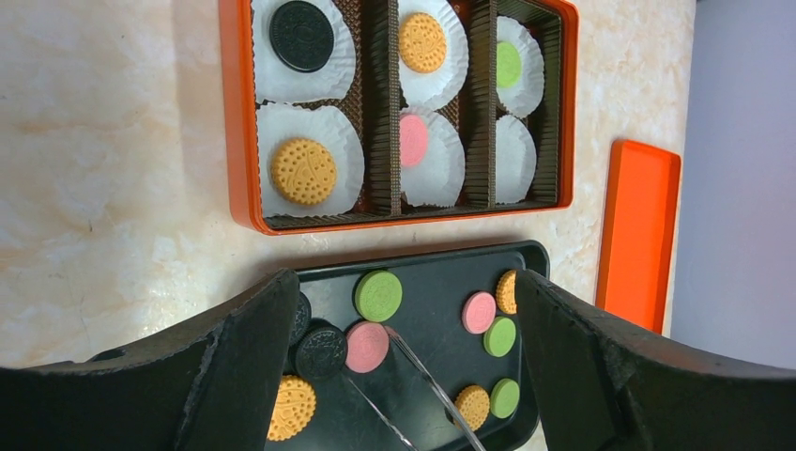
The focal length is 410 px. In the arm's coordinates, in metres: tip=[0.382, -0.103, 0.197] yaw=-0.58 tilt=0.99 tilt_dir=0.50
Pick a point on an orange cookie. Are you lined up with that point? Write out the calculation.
Orange cookie: at (302, 163)
Spot straight below the gripper: (260, 242)
Gap right in the picture ≈ 0.025 m
Gap up in the picture ≈ 0.057 m
Picture right, in the arm's axes = (cos(yaw), sin(yaw)) = (cos(-0.58), sin(-0.58)) = (0.836, -0.548)
Picture up, in the arm's axes = (-sin(yaw), cos(yaw)) = (0.548, 0.836)
Move = gap right * picture right + gap up * picture up = 0.025 * (0.836, -0.548) + 0.057 * (0.548, 0.836) = (0.052, 0.034) m
New position = tip + move = (0.382, -0.103) + (0.052, 0.034) = (0.434, -0.069) m
Distance to move = sqrt(0.052^2 + 0.034^2) = 0.062 m
Lined up (within 0.02 m)? 0.062 >= 0.02, so no
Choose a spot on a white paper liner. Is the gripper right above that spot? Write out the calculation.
White paper liner: at (283, 85)
Spot straight below the gripper: (260, 242)
Gap right in the picture ≈ 0.013 m
Gap up in the picture ≈ 0.112 m
Picture right, in the arm's axes = (cos(yaw), sin(yaw)) = (cos(-0.58), sin(-0.58)) = (0.836, -0.548)
Picture up, in the arm's axes = (-sin(yaw), cos(yaw)) = (0.548, 0.836)
Move = gap right * picture right + gap up * picture up = 0.013 * (0.836, -0.548) + 0.112 * (0.548, 0.836) = (0.072, 0.087) m
New position = tip + move = (0.382, -0.103) + (0.072, 0.087) = (0.454, -0.016) m
Distance to move = sqrt(0.072^2 + 0.087^2) = 0.113 m
Lined up (within 0.02 m)? 0.113 >= 0.02, so no
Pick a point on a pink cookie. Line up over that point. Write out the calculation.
Pink cookie: at (479, 312)
Spot straight below the gripper: (260, 242)
Gap right in the picture ≈ 0.224 m
Gap up in the picture ≈ -0.084 m
Picture right, in the arm's axes = (cos(yaw), sin(yaw)) = (cos(-0.58), sin(-0.58)) = (0.836, -0.548)
Picture up, in the arm's axes = (-sin(yaw), cos(yaw)) = (0.548, 0.836)
Move = gap right * picture right + gap up * picture up = 0.224 * (0.836, -0.548) + (-0.084) * (0.548, 0.836) = (0.141, -0.193) m
New position = tip + move = (0.382, -0.103) + (0.141, -0.193) = (0.523, -0.296) m
Distance to move = sqrt(0.141^2 + (-0.193)^2) = 0.239 m
Already lined up (within 0.02 m)? 0.239 >= 0.02, so no
